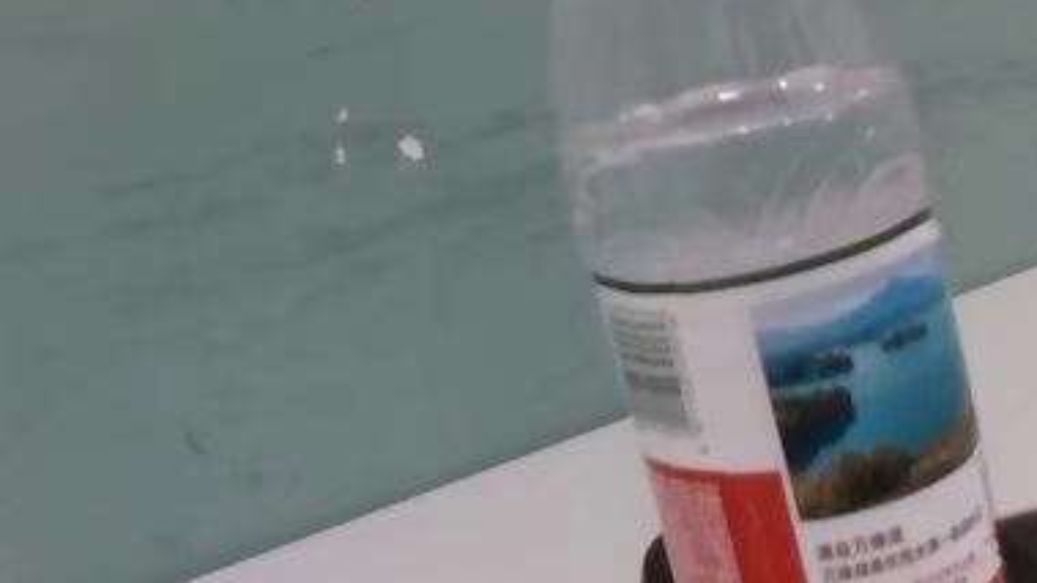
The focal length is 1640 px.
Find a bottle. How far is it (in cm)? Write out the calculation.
Location: (740, 143)
Edge pixels: (590, 265), (928, 198)
Apparent span = sqrt((928 - 590)^2 + (265 - 198)^2) = 345 px
Actual span: about 6.0 cm
Distance = focal length * actual span / apparent span = 1640 * 6.0 / 345 = 28.5 cm
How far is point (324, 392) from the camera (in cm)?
58.9
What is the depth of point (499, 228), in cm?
59.9
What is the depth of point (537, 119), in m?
0.597
